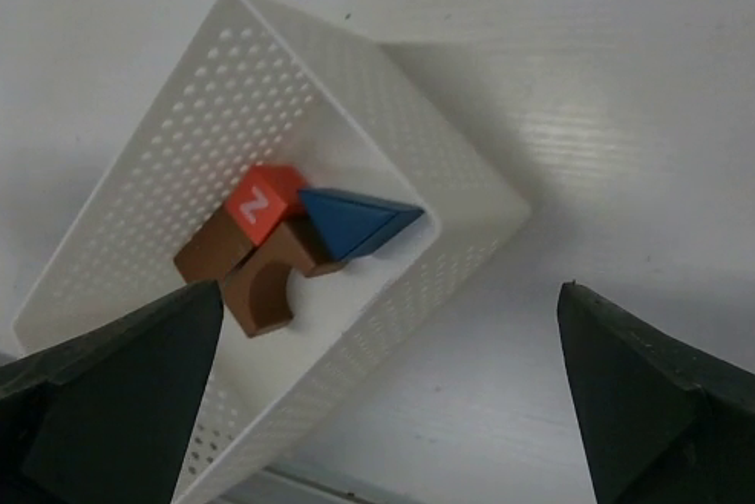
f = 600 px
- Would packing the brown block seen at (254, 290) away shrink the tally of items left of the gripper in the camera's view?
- yes
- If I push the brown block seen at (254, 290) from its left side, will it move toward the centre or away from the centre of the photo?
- toward the centre
